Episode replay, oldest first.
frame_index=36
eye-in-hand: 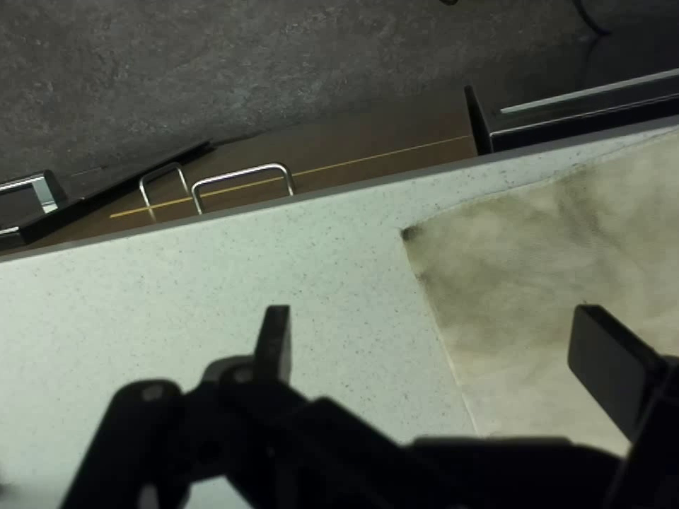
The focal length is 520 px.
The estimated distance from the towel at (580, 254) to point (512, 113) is 16 centimetres.
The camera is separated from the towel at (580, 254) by 36 centimetres.
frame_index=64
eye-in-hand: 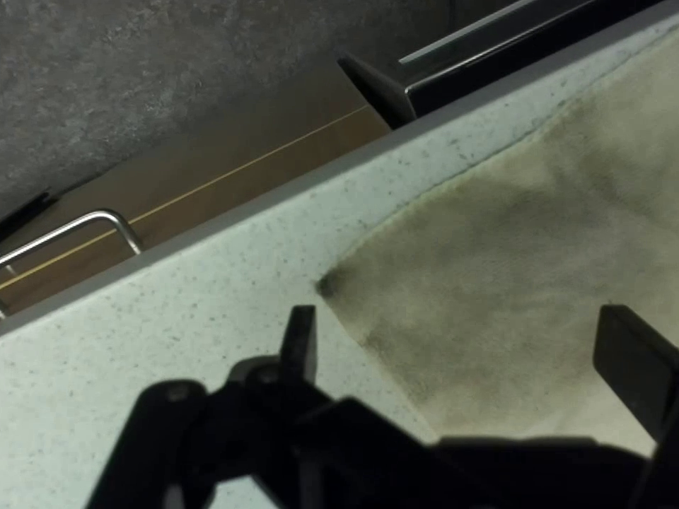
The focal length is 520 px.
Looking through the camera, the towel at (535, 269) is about 23 centimetres away.
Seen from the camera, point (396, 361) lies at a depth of 24 centimetres.
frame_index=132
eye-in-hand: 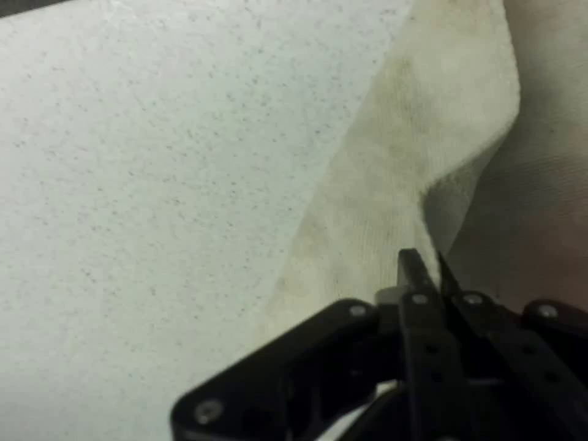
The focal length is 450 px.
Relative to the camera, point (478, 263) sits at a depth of 23 centimetres.
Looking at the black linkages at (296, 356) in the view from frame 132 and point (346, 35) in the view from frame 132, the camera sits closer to the black linkages at (296, 356) in the view from frame 132.
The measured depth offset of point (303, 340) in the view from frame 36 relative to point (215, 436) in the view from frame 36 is 33 centimetres.
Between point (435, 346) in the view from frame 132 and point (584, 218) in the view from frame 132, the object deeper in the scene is point (584, 218) in the view from frame 132.
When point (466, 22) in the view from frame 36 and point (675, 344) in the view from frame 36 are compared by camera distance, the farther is point (466, 22) in the view from frame 36.
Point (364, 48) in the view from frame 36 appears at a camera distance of 120 centimetres.
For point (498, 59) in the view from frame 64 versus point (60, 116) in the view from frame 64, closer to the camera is point (498, 59) in the view from frame 64.
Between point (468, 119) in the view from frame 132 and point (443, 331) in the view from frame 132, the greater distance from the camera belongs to point (468, 119) in the view from frame 132.
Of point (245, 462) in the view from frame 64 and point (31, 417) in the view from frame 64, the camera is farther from point (31, 417) in the view from frame 64.
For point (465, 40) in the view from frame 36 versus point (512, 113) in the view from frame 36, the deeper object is point (465, 40) in the view from frame 36.
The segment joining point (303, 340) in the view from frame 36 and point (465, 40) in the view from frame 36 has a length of 95 centimetres.
